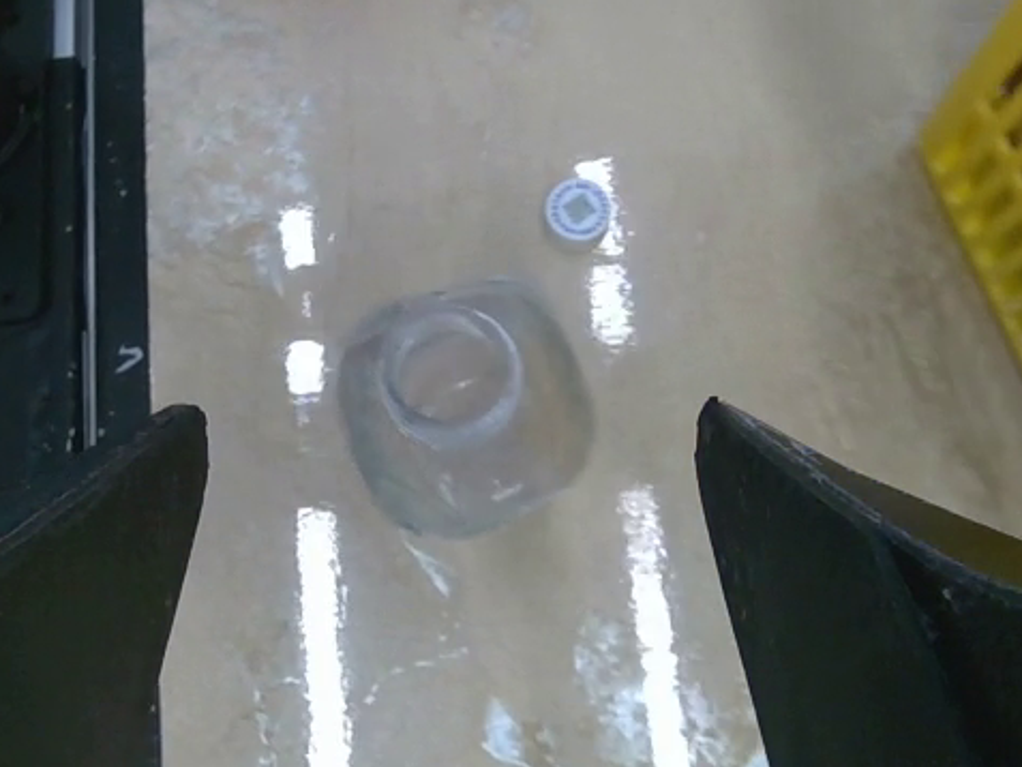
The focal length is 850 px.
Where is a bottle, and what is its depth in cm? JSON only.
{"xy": [466, 405], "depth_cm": 18.2}
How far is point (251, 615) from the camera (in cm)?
35.2
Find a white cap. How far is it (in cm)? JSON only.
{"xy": [575, 206], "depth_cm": 36.8}
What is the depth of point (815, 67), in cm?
38.4
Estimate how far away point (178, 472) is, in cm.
13.5
